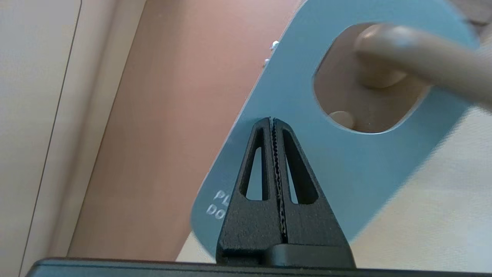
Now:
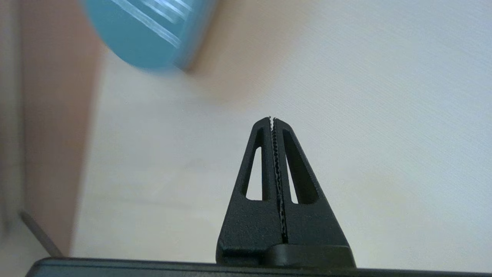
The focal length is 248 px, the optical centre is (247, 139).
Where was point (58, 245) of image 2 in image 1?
out of view
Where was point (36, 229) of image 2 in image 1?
out of view
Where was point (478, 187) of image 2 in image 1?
out of view
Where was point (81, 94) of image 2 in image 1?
[147, 215]
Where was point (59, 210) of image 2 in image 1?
out of view
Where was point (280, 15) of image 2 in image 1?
[416, 229]
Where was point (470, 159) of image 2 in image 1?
out of view
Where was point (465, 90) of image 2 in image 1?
out of view
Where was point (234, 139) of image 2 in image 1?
out of view
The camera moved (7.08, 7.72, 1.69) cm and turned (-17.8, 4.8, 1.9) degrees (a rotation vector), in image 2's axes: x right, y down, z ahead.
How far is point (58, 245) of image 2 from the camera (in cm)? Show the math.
Same point in image 1: out of view, so can't triangulate
Depth ≈ 71.5 cm
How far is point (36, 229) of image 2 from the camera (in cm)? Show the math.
Same point in image 1: out of view, so can't triangulate
Depth ≈ 75.0 cm
